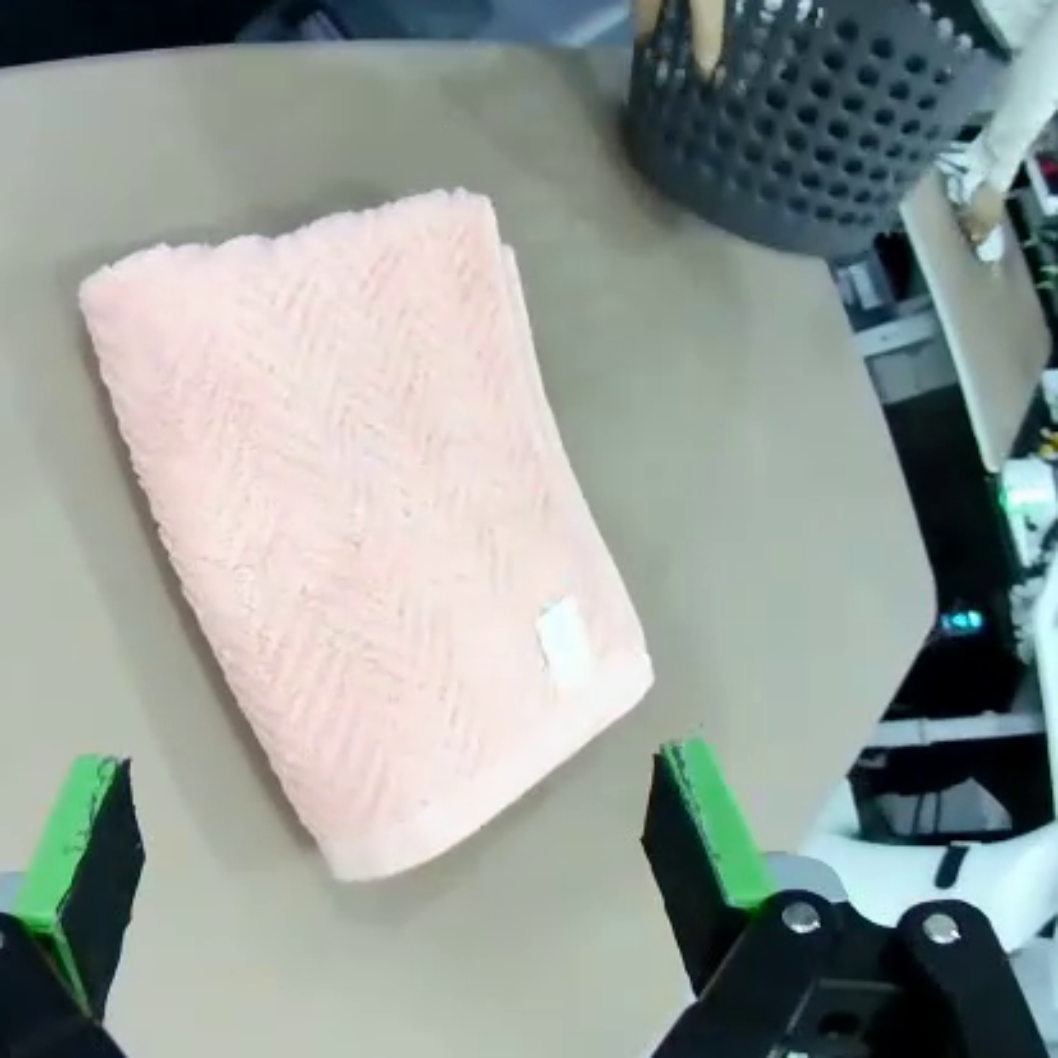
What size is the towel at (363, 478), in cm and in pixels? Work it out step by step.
Actual size ≈ 24.0 cm
Edge pixels: (280, 239), (483, 823)
Size in the image = √((483 - 280)² + (823 - 239)²) = 618 px
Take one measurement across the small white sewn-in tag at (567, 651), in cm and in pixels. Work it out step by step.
Actual size ≈ 3.7 cm
Edge pixels: (554, 605), (577, 686)
Size in the image = √((577 - 554)² + (686 - 605)²) = 84 px
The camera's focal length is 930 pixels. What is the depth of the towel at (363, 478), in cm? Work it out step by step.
Depth = focal length × actual size / size in the image = 930 × 24.0 / 618 = 36.1 cm
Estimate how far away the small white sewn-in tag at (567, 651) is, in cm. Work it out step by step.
Depth = focal length × actual size / size in the image = 930 × 3.7 / 84 = 41.0 cm
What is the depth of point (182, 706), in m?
0.341
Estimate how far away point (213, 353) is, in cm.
32.4
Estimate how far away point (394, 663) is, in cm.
33.8
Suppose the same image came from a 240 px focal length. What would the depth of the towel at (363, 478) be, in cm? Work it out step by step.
Depth = focal length × actual size / size in the image = 240 × 24.0 / 618 = 9.3 cm
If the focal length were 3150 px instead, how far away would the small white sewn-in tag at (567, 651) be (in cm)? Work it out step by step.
Depth = focal length × actual size / size in the image = 3150 × 3.7 / 84 = 138.8 cm
